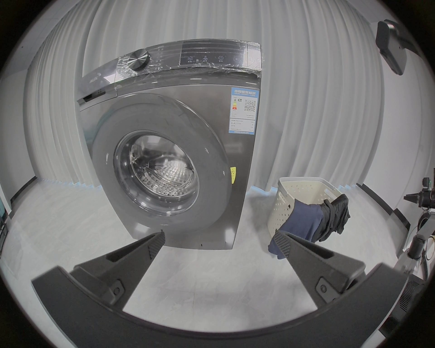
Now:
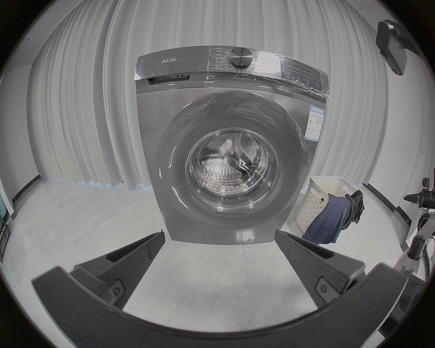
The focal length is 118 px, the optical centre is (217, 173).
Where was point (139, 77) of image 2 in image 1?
[78, 97]
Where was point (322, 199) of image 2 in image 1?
[289, 206]
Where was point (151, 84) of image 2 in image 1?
[86, 102]
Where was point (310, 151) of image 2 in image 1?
[243, 148]
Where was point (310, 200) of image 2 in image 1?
[278, 205]
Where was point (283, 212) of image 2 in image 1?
[229, 220]
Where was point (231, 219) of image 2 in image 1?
[168, 223]
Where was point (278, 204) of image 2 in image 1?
[208, 211]
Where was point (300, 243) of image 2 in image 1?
on the gripper
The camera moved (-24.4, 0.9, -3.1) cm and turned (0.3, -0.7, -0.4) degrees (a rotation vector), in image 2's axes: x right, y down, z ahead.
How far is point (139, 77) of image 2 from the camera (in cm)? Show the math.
Match in image 1: (78, 97)
Lens distortion: too large to triangulate
Depth ~ 23.0 cm
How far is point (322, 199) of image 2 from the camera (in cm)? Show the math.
Match in image 1: (289, 206)
Lens distortion: too large to triangulate
Depth ~ 50.5 cm
